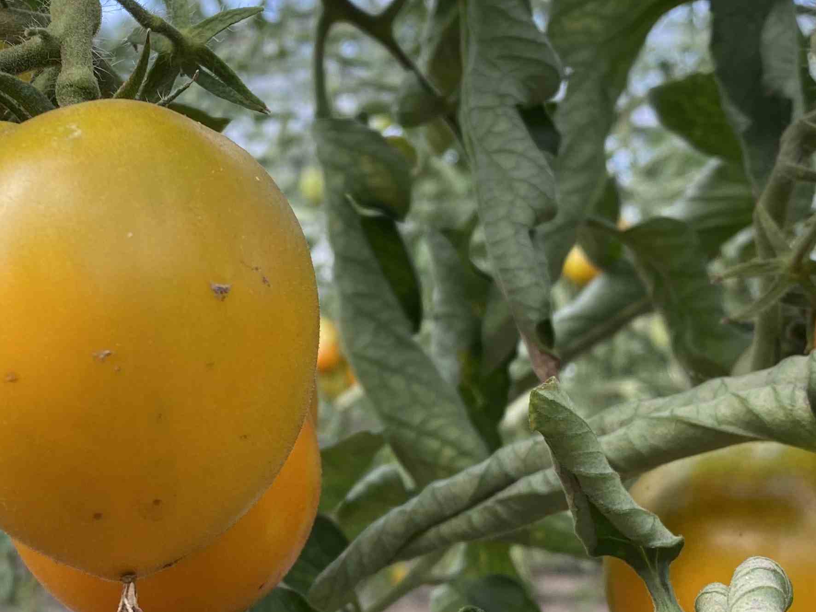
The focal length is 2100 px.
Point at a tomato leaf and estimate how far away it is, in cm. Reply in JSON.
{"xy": [387, 302], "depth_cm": 52.0}
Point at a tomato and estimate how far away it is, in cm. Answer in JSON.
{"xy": [100, 329], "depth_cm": 31.5}
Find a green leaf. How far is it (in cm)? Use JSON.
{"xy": [499, 106], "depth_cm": 45.8}
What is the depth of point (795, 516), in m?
0.43
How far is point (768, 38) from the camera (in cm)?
48.9
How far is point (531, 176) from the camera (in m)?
0.44
